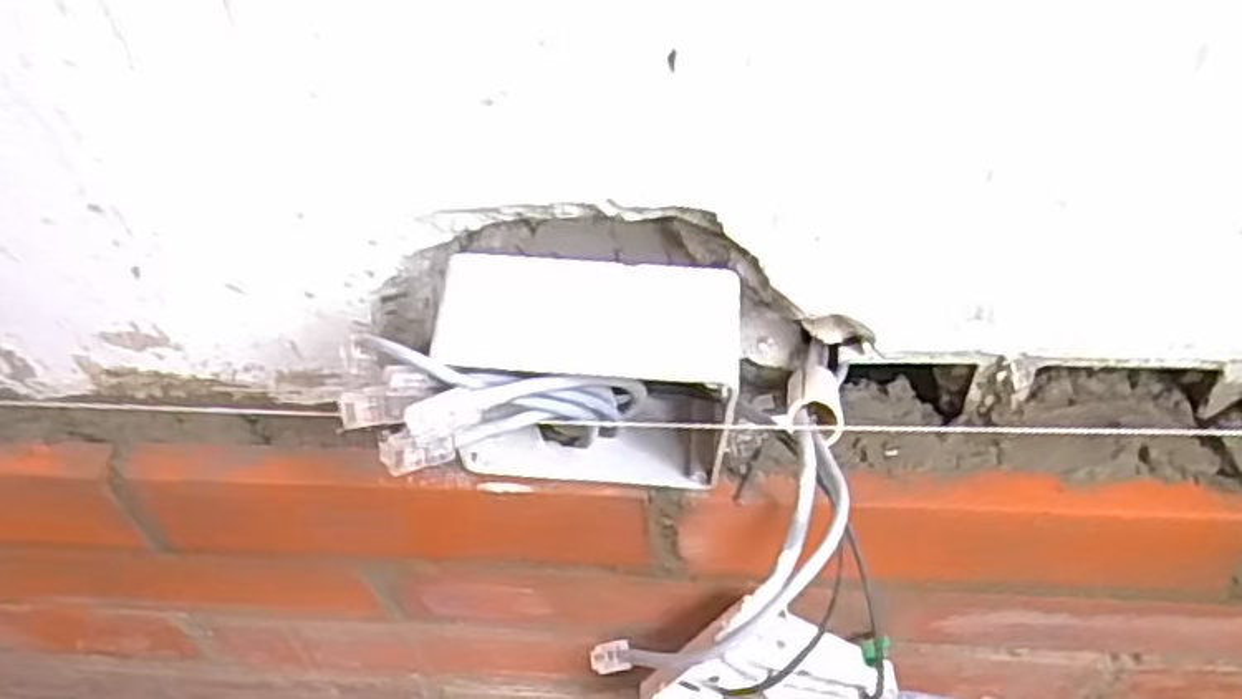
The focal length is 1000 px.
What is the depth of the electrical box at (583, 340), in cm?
37.1
